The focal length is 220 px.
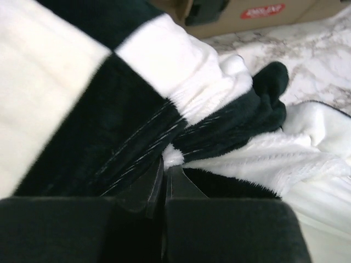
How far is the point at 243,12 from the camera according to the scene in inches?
13.04

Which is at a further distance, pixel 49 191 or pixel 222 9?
pixel 222 9

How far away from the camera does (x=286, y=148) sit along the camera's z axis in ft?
0.52

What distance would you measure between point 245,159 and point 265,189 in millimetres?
25

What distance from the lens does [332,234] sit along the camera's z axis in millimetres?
153

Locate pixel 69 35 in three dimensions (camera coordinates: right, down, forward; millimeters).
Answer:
(-73, -67, 144)

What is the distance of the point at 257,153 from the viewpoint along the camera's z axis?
152mm

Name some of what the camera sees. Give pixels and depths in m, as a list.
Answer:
- pillowcase [109, 121]: 0.141 m

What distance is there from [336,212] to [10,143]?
8.91 inches

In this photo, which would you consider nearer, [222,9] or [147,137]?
[147,137]

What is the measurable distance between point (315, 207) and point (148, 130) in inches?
5.11

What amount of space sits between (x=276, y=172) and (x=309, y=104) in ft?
0.32

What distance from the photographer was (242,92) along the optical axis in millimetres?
151

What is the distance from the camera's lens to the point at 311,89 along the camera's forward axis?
1.363 feet

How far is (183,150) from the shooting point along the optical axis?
0.460 ft

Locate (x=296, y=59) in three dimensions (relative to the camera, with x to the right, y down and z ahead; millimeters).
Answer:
(235, -148, 421)

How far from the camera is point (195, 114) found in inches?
5.57

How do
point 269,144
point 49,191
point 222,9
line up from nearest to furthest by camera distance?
point 49,191, point 269,144, point 222,9
